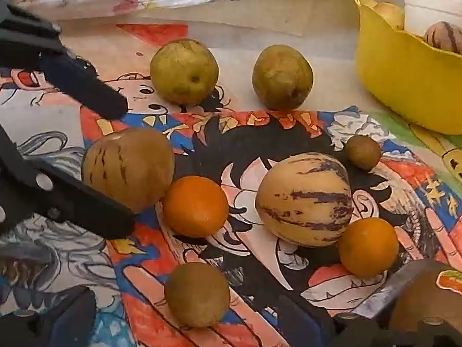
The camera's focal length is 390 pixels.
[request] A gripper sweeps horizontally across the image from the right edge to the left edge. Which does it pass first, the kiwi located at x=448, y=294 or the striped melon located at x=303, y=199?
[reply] The kiwi.
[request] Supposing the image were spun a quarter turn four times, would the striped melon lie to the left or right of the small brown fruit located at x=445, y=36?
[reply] Left.
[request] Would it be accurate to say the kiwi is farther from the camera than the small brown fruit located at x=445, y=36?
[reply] No.
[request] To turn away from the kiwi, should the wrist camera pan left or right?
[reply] Left.
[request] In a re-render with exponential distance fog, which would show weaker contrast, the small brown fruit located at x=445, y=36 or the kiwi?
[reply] The small brown fruit.
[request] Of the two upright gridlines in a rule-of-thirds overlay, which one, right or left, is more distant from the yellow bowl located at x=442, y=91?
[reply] Left.
